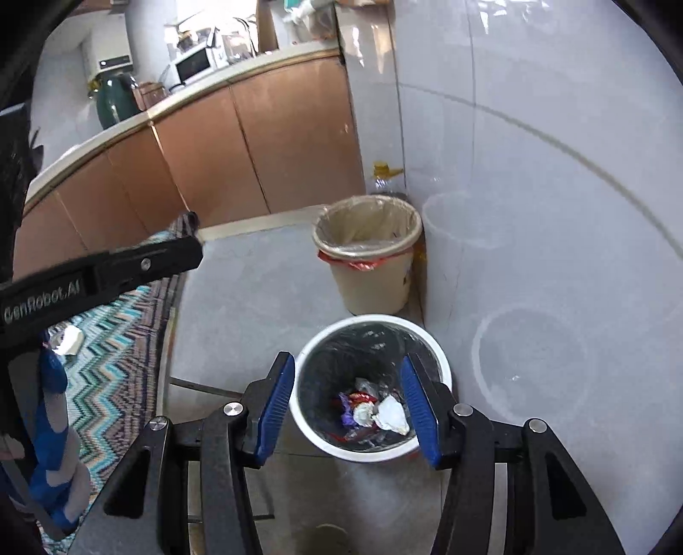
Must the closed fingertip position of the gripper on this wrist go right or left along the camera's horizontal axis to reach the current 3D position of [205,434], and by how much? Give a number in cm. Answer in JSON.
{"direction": "left", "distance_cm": 4.2}

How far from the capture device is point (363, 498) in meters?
0.435

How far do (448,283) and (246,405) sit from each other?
402 mm

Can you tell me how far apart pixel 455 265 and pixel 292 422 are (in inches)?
20.39

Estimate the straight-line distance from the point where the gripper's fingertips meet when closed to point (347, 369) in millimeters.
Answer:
390

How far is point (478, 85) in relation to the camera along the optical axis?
164mm

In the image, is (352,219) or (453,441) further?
(352,219)

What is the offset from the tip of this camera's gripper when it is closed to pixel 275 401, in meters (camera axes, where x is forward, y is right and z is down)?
(-0.047, -0.026, 0.001)

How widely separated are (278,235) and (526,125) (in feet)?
3.747

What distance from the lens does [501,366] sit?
0.720 feet

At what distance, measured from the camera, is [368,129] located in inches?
28.07

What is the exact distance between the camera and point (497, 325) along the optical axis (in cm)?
23.0

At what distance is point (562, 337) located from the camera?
121 mm

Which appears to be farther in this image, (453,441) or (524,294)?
(524,294)

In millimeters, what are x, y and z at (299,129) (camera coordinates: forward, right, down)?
(863, -185, -620)

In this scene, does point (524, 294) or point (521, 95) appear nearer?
point (521, 95)

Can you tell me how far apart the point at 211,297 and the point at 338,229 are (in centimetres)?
59.0

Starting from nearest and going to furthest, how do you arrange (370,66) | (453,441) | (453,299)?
(453,441) < (453,299) < (370,66)

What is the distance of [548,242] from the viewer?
0.131 metres

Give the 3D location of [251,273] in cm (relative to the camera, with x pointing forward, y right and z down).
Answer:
(101.1, -39.0, -7.0)

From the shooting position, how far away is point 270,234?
118.8 centimetres

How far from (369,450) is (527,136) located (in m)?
0.387

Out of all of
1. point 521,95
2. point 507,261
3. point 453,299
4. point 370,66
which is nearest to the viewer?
point 521,95

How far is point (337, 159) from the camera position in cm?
96.2

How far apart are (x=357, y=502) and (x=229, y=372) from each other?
0.510 meters

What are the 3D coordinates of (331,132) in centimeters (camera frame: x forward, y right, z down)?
(87.3, -6.2, -60.2)

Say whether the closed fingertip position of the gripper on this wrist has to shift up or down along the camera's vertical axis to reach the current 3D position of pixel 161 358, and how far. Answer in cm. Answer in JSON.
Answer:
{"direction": "down", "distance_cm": 3.2}
